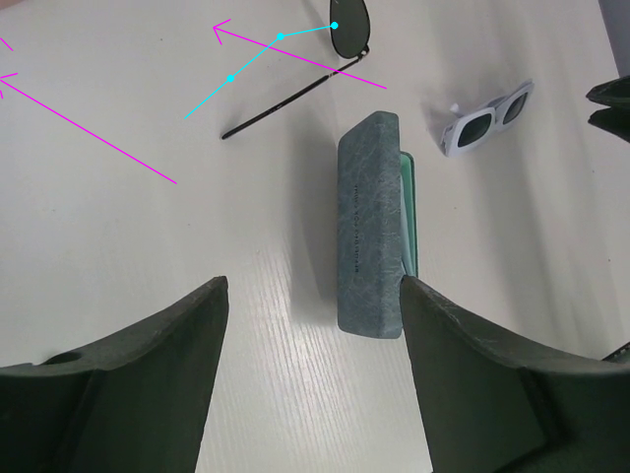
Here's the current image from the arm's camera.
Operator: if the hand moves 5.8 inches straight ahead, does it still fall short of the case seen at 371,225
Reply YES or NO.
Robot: NO
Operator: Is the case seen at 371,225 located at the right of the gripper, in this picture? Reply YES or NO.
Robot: YES
